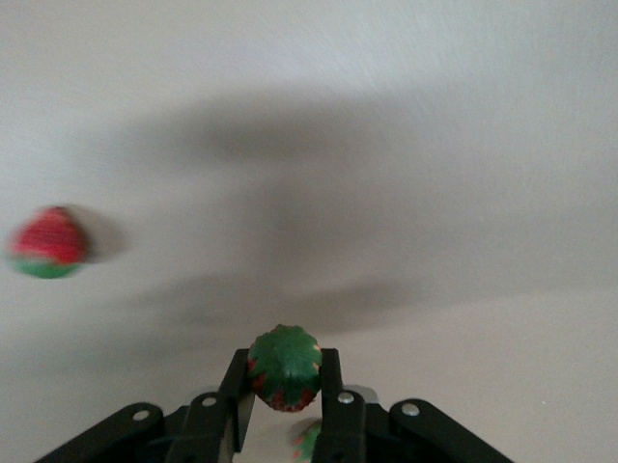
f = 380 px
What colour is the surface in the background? Pale grey or off-white
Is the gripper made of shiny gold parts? No, the gripper's parts are black.
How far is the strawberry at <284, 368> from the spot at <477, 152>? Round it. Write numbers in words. fourteen centimetres
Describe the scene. A gripper holds a red and green strawberry between its two jaws, above a plain, pale surface. Another strawberry lies off to the left, and part of a third shows beneath the gripper. Soft, blurry shadows fall across the middle of the surface.
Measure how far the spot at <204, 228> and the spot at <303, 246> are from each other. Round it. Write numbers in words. five centimetres
